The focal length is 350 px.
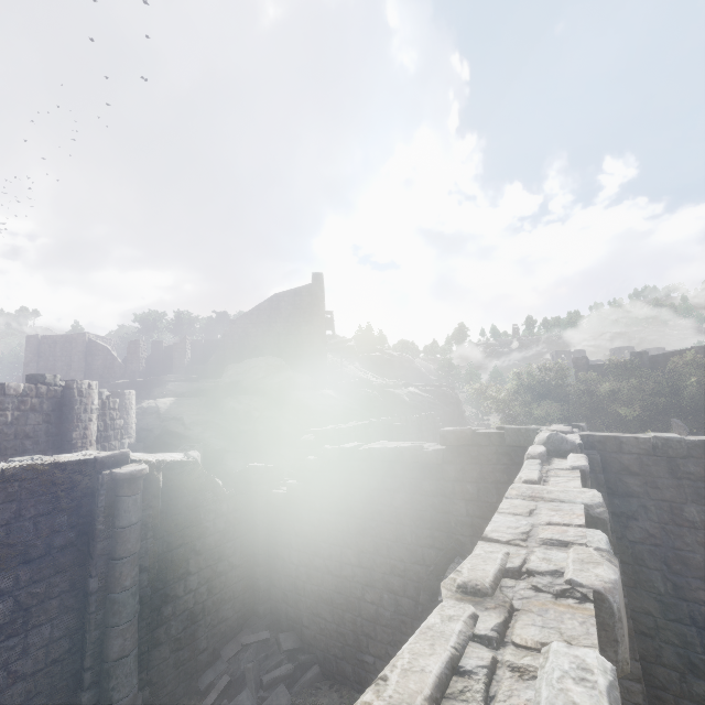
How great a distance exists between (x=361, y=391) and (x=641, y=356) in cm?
2673

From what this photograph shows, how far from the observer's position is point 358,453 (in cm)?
1019

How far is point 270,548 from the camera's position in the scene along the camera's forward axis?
1170 cm

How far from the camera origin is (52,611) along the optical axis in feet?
23.8

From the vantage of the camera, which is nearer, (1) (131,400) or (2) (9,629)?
(2) (9,629)

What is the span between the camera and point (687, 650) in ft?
20.4

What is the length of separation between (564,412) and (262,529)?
2458 centimetres

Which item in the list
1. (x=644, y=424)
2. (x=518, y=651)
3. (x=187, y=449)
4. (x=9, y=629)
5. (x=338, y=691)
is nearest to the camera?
(x=518, y=651)

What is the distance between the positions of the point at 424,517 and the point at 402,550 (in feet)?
3.69

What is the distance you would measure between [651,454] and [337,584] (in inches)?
333

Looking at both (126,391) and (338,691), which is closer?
(338,691)

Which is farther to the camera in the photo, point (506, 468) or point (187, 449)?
point (187, 449)

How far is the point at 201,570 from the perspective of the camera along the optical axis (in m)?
10.0

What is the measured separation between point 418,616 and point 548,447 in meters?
6.45

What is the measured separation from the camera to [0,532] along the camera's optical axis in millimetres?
6707

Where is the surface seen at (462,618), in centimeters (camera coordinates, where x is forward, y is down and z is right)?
(147, 111, 46)

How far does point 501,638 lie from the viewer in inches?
54.6

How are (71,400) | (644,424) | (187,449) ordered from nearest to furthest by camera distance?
(71,400), (187,449), (644,424)

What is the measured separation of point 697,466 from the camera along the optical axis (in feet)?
20.7

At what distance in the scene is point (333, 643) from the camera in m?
9.98

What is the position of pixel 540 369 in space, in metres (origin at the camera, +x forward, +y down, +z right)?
(32.22, 1.56, 17.17)

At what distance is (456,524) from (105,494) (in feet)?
27.0

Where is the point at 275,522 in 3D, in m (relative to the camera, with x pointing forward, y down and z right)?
(11.69, 5.64, -2.54)
